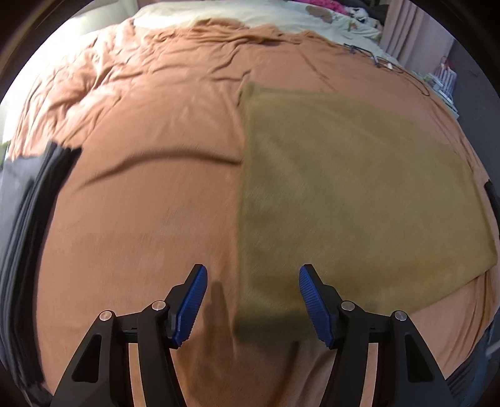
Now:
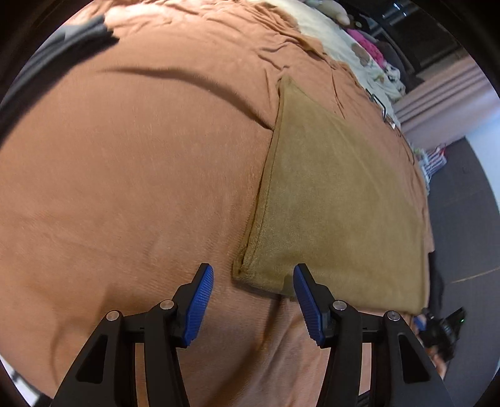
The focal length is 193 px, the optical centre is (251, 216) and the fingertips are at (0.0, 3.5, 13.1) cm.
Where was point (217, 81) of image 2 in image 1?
[171, 146]
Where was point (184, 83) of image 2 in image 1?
[144, 164]
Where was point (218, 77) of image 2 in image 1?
[173, 137]
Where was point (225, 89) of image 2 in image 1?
[181, 149]
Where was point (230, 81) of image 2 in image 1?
[186, 132]
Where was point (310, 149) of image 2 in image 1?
[293, 157]
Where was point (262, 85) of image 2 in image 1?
[222, 113]
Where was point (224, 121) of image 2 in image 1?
[191, 183]
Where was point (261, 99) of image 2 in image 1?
[223, 131]
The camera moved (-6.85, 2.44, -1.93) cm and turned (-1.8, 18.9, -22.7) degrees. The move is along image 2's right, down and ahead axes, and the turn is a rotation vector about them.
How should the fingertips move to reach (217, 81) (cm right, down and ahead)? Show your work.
Same point in image 1: (171, 146)
Lens distortion: large, but it mostly cancels out here
Without the rotation = (171, 146) rotated by (1.8, -18.9, 22.7) degrees = (127, 80)
Parallax in x = 127 − 217 = -90 px
Pixels from centre = 127 − 251 = -124 px
Depth = (focal length × move right − pixels from centre × move ahead) ÷ parallax = (193 × (-6.85) − (-124) × (-1.93)) ÷ (-90) = (-1322.05 − 239.32) ÷ (-90) = -1561.37 ÷ (-90) = 17.3 cm
Right of the camera ≈ -3.7 cm
Down from the camera ≈ -15.0 cm
From the fingertips = (right, down, depth) − fingertips = (-3.7, -15.0, 17.3) − (0.0, 3.5, 13.1) = (-3.7, -18.5, 4.2) cm
Between the fingers? no
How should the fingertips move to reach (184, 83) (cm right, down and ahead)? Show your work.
Same point in image 1: (144, 164)
Lens distortion: large, but it mostly cancels out here
Without the rotation = (144, 164) rotated by (1.8, -18.9, 22.7) degrees = (80, 79)
Parallax in x = 80 − 184 = -104 px
Pixels from centre = 80 − 251 = -171 px
Depth = (focal length × move right − pixels from centre × move ahead) ÷ parallax = (193 × (-6.85) − (-171) × (-1.93)) ÷ (-104) = (-1322.05 − 330.03) ÷ (-104) = -1652.08 ÷ (-104) = 15.9 cm
Right of the camera ≈ -7.0 cm
Down from the camera ≈ -14.0 cm
From the fingertips = (right, down, depth) − fingertips = (-7.0, -14.0, 15.9) − (0.0, 3.5, 13.1) = (-7.0, -17.5, 2.8) cm
Between the fingers? no
